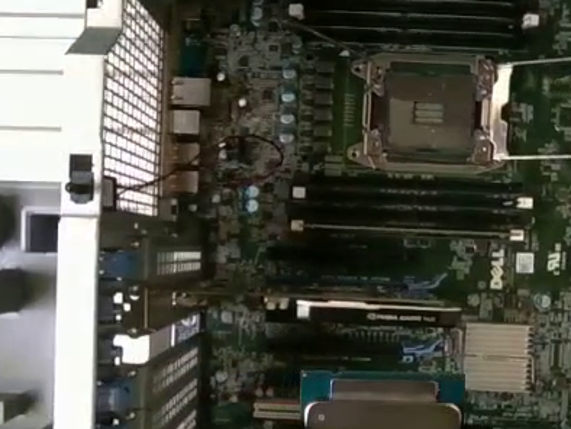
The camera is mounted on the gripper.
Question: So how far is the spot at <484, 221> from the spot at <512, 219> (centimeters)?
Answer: The real-world distance between the spot at <484, 221> and the spot at <512, 219> is approximately 1.7 centimeters.

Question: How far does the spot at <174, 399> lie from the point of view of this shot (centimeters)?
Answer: Relative to the camera, the spot at <174, 399> sits at a depth of 32.3 centimeters.

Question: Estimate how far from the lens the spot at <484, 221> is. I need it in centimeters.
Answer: The spot at <484, 221> lies at roughly 36.6 centimeters from the camera.

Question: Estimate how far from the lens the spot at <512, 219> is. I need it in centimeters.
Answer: Along the camera's viewing axis, the spot at <512, 219> is 36.1 centimeters out.

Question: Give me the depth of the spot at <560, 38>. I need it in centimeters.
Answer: The z-distance from the camera to the spot at <560, 38> is 37.1 centimeters.

